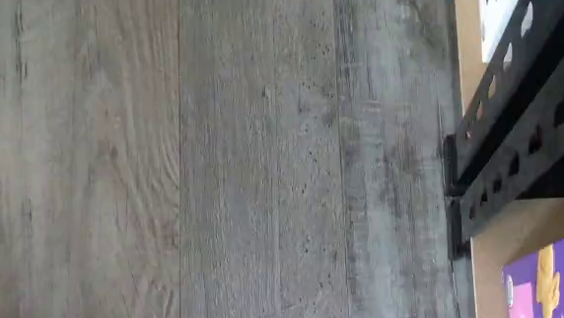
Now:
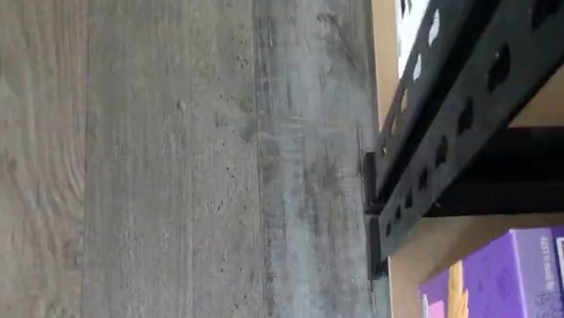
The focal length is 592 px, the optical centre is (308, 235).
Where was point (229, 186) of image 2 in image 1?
[312, 170]
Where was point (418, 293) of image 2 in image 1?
[502, 274]
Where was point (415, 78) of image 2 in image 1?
[505, 65]
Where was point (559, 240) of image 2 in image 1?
out of view
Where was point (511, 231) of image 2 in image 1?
out of view
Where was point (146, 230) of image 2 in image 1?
[236, 213]
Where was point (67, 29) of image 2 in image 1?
[160, 23]
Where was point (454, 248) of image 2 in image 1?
[540, 230]
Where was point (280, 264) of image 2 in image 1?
[362, 245]
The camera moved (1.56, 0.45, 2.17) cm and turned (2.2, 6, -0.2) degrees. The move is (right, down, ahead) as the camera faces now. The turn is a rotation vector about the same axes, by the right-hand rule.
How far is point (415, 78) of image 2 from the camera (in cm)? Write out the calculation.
Same point in image 1: (505, 65)
Lens distortion: small
Without the rotation = (505, 65) rotated by (-2.2, -6, 0.2) degrees = (437, 94)
Shift in x = 437 - 415 = 22 px
Pixels from centre = 437 - 308 = 129 px
Depth = (focal length × move right - pixels from centre × move ahead) / shift = (592 × 1.56 - 129 × 2.17) / 22 = (923.52 - 279.93) / 22 = 643.59 / 22 = 29.3 cm
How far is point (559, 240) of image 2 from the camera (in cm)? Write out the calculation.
Same point in image 1: out of view, so can't triangulate
Depth ≈ 20.5 cm
